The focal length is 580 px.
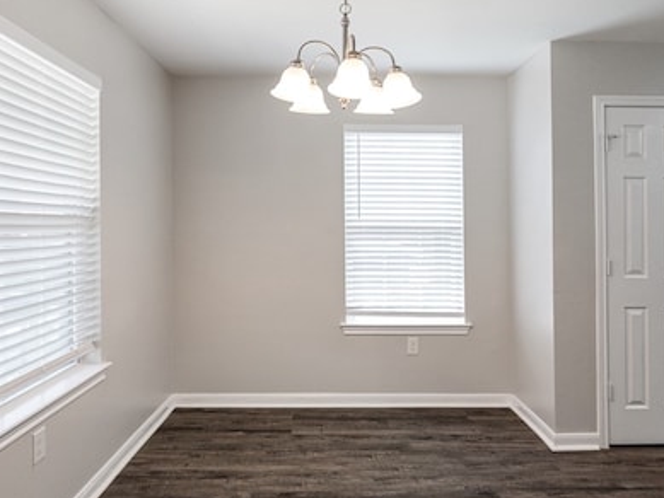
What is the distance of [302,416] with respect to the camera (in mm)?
4413

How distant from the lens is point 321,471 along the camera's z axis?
3427 millimetres

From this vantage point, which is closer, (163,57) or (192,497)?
(192,497)

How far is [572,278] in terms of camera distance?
3657 mm

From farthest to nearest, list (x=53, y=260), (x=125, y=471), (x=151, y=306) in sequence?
1. (x=151, y=306)
2. (x=125, y=471)
3. (x=53, y=260)

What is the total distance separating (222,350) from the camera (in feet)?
15.4

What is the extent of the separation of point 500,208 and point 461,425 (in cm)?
168

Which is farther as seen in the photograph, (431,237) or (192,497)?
(431,237)

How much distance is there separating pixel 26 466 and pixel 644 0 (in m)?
3.62

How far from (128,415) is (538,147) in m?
3.16

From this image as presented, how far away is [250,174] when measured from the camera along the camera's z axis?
4609 mm

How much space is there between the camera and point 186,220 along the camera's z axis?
4.63 m

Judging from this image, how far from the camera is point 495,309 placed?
462 centimetres

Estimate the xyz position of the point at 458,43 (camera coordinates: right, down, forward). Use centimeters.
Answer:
(82, -134, 367)

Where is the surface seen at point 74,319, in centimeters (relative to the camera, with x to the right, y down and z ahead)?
(-128, 35, 297)

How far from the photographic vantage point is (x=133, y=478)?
11.1 feet

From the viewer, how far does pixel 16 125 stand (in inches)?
95.3

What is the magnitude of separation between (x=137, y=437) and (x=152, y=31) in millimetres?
2550

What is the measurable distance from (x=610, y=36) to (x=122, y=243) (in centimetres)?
324

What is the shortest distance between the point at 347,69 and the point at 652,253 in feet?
8.61

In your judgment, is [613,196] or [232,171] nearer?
[613,196]

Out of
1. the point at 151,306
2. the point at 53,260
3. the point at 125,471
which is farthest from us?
the point at 151,306

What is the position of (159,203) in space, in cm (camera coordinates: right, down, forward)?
(-126, -34, 430)
